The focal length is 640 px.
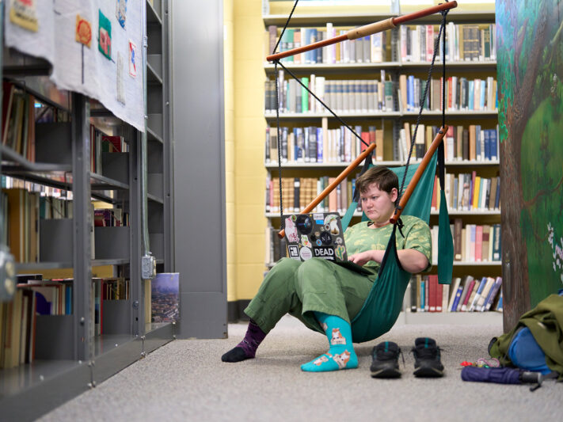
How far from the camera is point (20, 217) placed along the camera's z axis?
1.78 m

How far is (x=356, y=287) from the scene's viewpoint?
7.65 ft

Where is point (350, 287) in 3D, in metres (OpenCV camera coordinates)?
(0.25, 0.28, 2.32)

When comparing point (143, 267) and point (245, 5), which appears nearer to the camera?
point (143, 267)

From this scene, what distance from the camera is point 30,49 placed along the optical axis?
1450 mm

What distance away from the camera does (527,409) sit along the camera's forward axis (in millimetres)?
1544

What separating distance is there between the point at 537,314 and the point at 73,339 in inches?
56.9

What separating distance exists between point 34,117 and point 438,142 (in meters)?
1.49

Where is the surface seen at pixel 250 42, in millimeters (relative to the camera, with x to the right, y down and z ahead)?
(-217, -1188, 4490)

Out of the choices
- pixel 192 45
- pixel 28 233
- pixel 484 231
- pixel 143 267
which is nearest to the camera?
pixel 28 233

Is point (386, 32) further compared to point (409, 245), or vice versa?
point (386, 32)

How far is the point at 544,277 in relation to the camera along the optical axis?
2.47 m

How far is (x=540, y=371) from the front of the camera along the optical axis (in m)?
1.95

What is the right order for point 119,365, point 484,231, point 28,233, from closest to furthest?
point 28,233 → point 119,365 → point 484,231

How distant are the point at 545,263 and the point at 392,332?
3.73 ft

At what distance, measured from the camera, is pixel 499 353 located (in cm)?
224

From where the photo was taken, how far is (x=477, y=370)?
193cm

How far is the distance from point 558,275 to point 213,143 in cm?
180

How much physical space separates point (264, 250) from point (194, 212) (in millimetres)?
1213

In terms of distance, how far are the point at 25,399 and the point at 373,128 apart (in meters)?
3.12

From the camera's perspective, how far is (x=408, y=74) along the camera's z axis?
432cm

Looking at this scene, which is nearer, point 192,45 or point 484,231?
point 192,45

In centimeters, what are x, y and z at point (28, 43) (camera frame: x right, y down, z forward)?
(-57, -38, 144)
